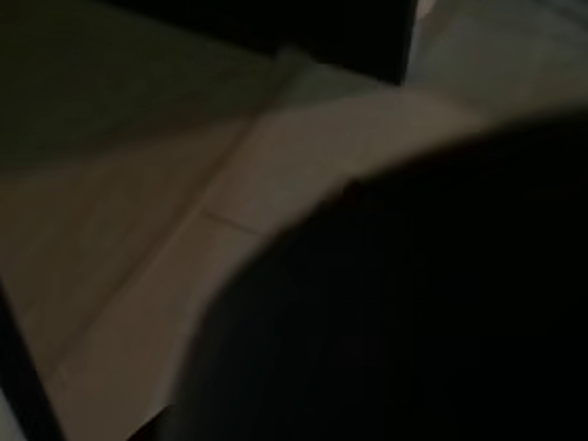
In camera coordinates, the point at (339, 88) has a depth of 120.6 centimetres.
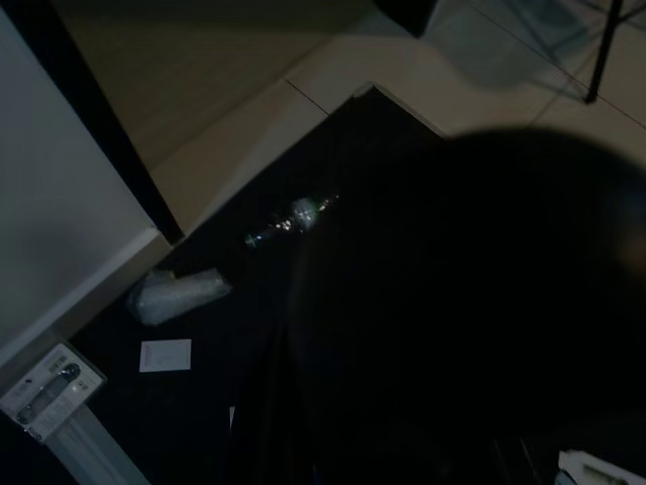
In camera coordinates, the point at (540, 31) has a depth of 98.6 centimetres.
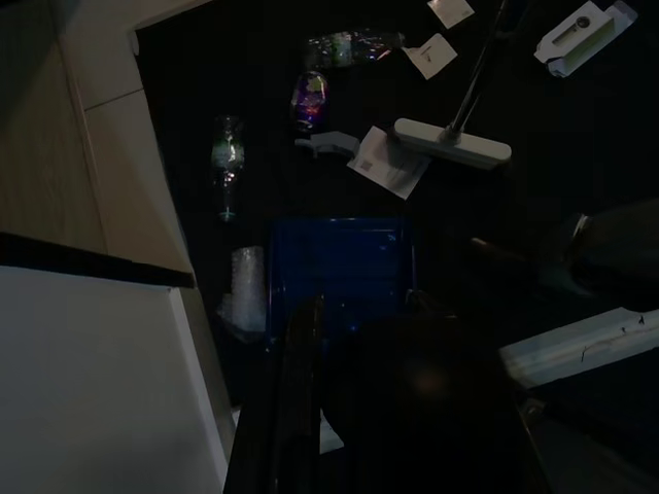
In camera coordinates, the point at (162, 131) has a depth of 78.2 centimetres.
